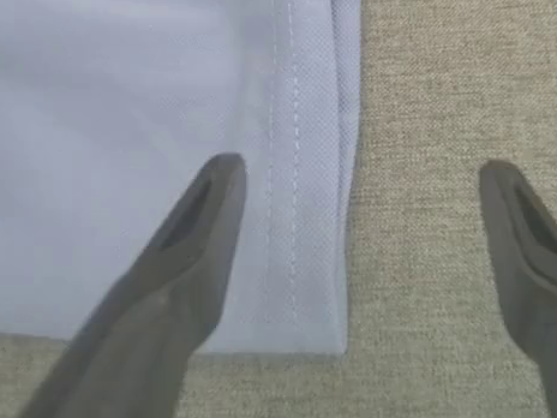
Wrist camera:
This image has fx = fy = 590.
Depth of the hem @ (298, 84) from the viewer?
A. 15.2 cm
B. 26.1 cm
A
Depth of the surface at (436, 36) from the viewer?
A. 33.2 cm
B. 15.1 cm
B
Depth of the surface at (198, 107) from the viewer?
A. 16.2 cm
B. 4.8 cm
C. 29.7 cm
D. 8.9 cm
A
